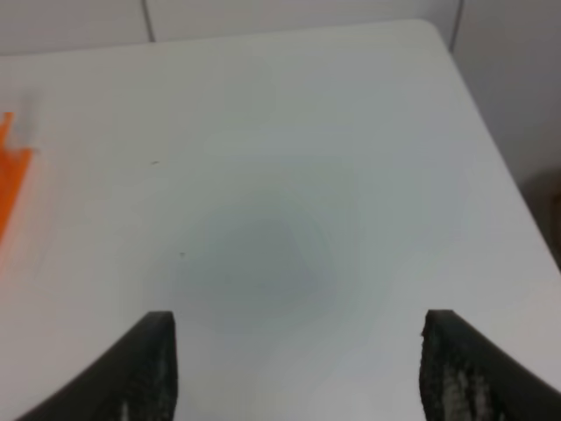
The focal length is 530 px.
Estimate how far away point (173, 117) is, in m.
0.589
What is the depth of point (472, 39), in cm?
72.2
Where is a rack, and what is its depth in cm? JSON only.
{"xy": [10, 189], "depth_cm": 51.3}
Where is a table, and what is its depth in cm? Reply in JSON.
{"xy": [289, 131], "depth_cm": 56.4}
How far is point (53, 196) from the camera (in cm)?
51.7
